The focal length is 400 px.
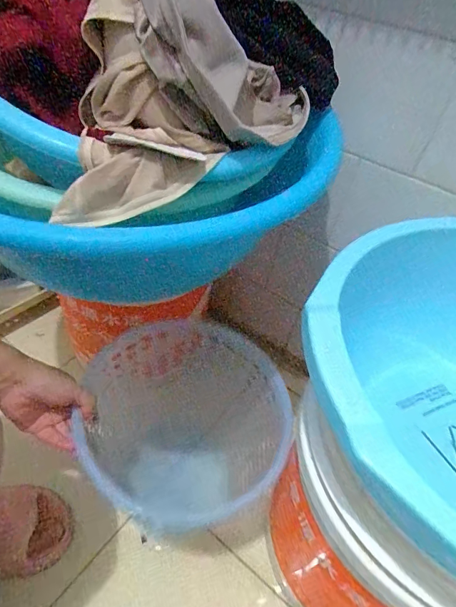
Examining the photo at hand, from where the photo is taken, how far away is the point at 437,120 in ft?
1.615

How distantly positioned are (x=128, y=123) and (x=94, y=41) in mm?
64

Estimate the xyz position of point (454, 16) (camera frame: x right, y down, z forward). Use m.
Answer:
(0.239, -0.304, 0.428)

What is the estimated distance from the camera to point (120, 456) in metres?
0.672

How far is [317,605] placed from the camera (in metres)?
0.537

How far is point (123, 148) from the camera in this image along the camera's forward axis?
0.290 metres

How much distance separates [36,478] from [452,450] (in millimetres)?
546

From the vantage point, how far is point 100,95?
318 millimetres

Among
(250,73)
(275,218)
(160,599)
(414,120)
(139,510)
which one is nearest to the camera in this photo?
(250,73)

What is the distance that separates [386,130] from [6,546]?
2.484ft

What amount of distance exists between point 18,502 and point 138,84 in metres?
0.571

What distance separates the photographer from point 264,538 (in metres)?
0.619

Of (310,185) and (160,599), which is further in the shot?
(160,599)

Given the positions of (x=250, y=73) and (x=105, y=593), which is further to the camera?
(x=105, y=593)

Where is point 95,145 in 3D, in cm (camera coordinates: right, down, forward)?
(-9.8, -11.7, 29.1)

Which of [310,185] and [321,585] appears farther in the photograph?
[321,585]

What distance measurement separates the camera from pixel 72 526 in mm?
588

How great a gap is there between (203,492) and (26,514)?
258 mm

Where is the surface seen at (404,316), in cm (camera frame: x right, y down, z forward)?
(20.0, 1.3, 47.1)

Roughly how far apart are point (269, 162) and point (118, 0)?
6.81 inches

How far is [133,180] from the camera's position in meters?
0.293

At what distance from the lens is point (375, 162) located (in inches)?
22.27

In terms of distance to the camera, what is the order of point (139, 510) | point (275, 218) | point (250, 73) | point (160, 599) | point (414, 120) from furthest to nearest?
point (139, 510) → point (160, 599) → point (414, 120) → point (275, 218) → point (250, 73)
